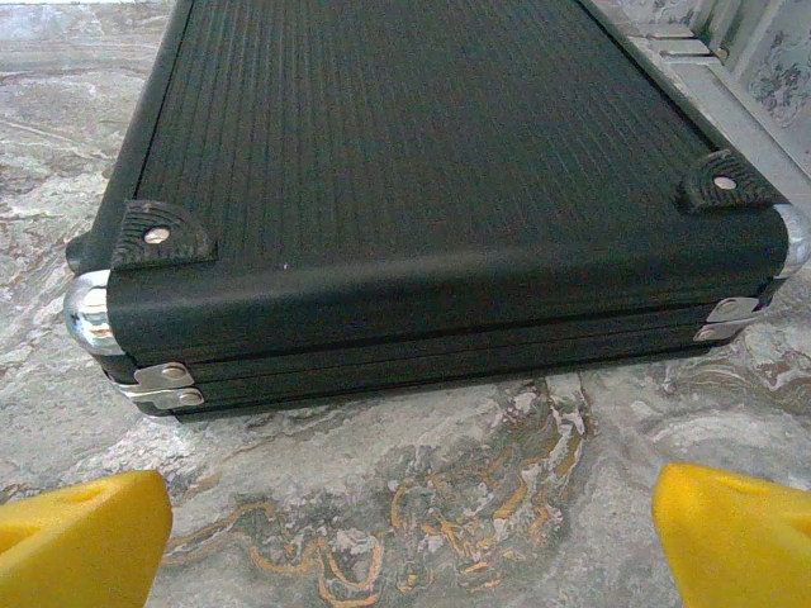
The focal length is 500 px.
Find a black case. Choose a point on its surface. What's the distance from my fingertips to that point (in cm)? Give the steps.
Where the fingertips would meet: pixel (412, 491), depth ≈ 9.3 cm
Black case: pixel (403, 193), depth ≈ 14.5 cm
Forward = object depth - fingertip depth = 14.5 - 9.3 = 5.2 cm
Right of the fingertips ≈ -0.2 cm
Down from the fingertips ≈ -6.8 cm
Total distance = √(forward² + right² + down²) = √(5.2² + (-0.2)² + (-6.8)²) = 8.6 cm
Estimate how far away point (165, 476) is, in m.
0.154
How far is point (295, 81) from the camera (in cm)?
18.3
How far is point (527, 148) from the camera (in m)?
0.161
